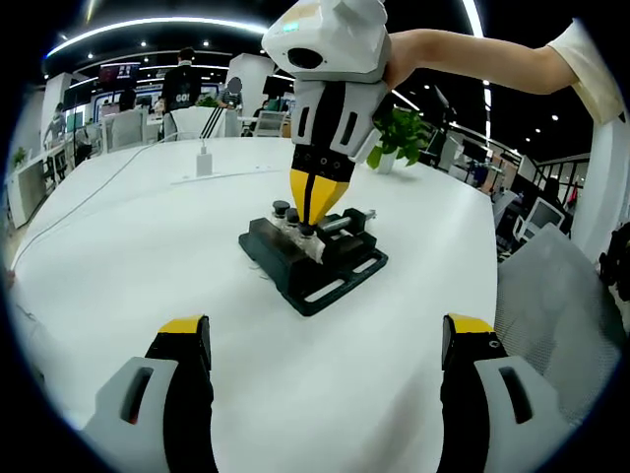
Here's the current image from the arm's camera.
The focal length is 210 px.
[request] Which is nearer to the camera, would you say: the spot at (170, 255) or the spot at (412, 380)?
[reply] The spot at (412, 380).
[request] Let me know the depth of the black rubber stopper seen at (308, 231). Roughly is fine.
[reply] 184 mm.
[request] Does the spot at (341, 238) sit beyond the 100 mm mark from the camera?
[reply] Yes.
[request] What's the depth to the spot at (233, 381)? Roughly is fine.
[reply] 107 mm.
[request] How far does the spot at (252, 169) lie from the point of view of this shot? Roughly is fine.
[reply] 502 mm.
[request] How far away from the viewer does the spot at (243, 250) sit? Roughly is fine.
[reply] 233 mm.
[request] Straight-line distance, the black rubber stopper seen at (308, 231) to the spot at (252, 169)? Roughly is fine.
[reply] 392 mm.
[request] Based on this photo, what's the distance between the spot at (341, 238) and the spot at (243, 250)? Roughly is fine.
[reply] 118 mm.
